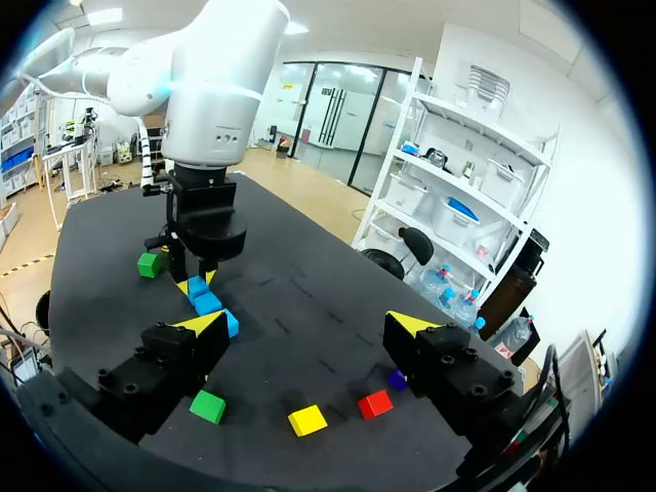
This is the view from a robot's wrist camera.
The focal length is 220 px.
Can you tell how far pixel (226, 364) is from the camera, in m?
Pixel (226, 364) sits about 0.228 meters away.
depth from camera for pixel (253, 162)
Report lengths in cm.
That's 340.1 centimeters.
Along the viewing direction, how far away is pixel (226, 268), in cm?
I'd estimate 37.4 centimeters.
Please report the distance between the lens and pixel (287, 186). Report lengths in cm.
286.6 centimeters, roughly.
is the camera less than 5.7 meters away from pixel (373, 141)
Yes.
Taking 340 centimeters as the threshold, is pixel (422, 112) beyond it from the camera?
No.
